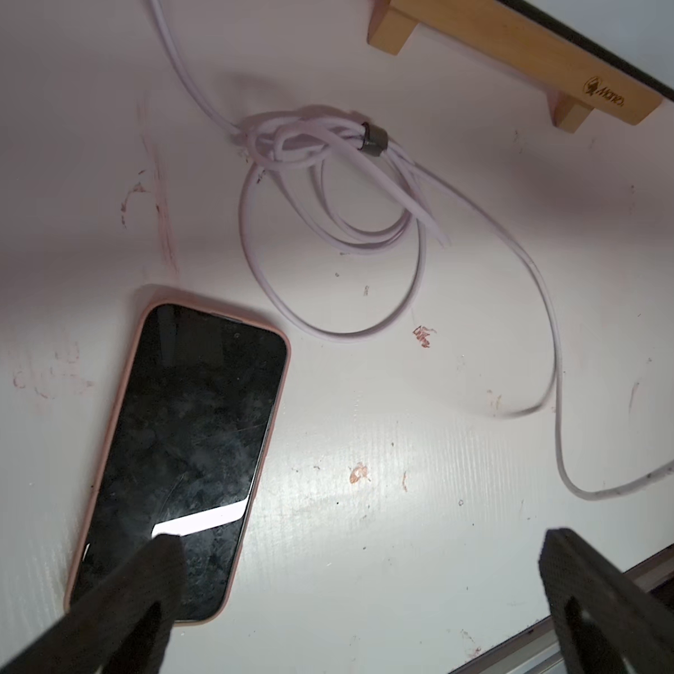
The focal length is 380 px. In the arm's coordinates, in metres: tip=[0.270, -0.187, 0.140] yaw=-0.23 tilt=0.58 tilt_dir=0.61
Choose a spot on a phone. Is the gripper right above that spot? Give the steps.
Phone: pixel (200, 387)
Going straight down, the gripper lands at: (273, 423)
Offset right in the image ≈ -0.037 m
Offset up in the image ≈ 0.021 m
Image right, in the arm's axes = (cos(yaw), sin(yaw)) = (cos(-0.23), sin(-0.23)) = (0.974, -0.228)
Image up, in the arm's axes = (-sin(yaw), cos(yaw)) = (0.228, 0.974)
Move = offset right × image right + offset up × image up = -0.037 × (0.974, -0.228) + 0.021 × (0.228, 0.974) = (-0.031, 0.029) m
Goal = tip + move = (0.270, -0.187) + (-0.031, 0.029) = (0.239, -0.158) m
Distance to move = √((-0.031)² + 0.029²) = 0.042 m
Lined up (within 0.02 m)? 0.042 ≥ 0.02, so no
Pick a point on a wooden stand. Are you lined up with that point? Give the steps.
Wooden stand: pixel (485, 24)
Going straight down, the gripper lands at: (273, 423)
Offset right in the image ≈ 0.101 m
Offset up in the image ≈ 0.195 m
Image right, in the arm's axes = (cos(yaw), sin(yaw)) = (cos(-0.23), sin(-0.23)) = (0.974, -0.228)
Image up, in the arm's axes = (-sin(yaw), cos(yaw)) = (0.228, 0.974)
Move = offset right × image right + offset up × image up = 0.101 × (0.974, -0.228) + 0.195 × (0.228, 0.974) = (0.143, 0.167) m
Goal = tip + move = (0.270, -0.187) + (0.143, 0.167) = (0.413, -0.020) m
Distance to move = √(0.143² + 0.167²) = 0.220 m
Lined up (within 0.02 m)? 0.220 ≥ 0.02, so no
